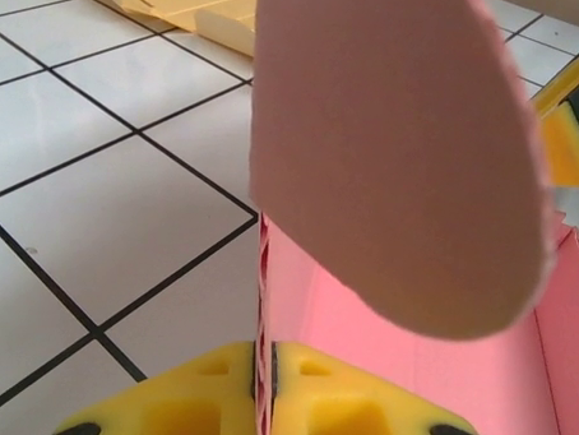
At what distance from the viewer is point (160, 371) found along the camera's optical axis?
0.639 ft

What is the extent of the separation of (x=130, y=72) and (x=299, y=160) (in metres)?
0.32

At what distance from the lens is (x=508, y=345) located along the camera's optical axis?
22.0 cm

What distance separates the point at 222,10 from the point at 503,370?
378 mm

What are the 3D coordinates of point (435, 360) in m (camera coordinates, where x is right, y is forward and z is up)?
(0.059, 0.212, -0.058)

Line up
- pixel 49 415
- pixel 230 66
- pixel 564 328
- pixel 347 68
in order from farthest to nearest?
pixel 230 66 → pixel 564 328 → pixel 49 415 → pixel 347 68

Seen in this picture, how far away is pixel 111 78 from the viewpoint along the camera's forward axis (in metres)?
0.34

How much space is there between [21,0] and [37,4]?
15 mm

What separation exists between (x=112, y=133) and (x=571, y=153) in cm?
23.8

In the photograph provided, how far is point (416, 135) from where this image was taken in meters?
0.05

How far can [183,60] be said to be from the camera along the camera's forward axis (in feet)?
1.23

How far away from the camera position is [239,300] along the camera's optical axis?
22.5 cm

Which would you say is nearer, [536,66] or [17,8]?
[17,8]

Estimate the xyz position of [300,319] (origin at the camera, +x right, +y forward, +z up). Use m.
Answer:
(0.004, 0.215, -0.042)

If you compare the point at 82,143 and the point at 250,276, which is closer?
the point at 250,276

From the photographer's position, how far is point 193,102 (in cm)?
33.4

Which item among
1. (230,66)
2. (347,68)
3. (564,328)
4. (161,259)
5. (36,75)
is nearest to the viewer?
(347,68)

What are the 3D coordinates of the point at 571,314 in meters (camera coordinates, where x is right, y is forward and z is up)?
(0.112, 0.210, -0.038)

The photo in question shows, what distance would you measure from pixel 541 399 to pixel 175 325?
14.6cm

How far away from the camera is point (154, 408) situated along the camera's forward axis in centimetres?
6.9

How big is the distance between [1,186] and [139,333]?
11.7 centimetres

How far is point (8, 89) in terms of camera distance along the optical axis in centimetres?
31.3

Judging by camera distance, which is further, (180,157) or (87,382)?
(180,157)
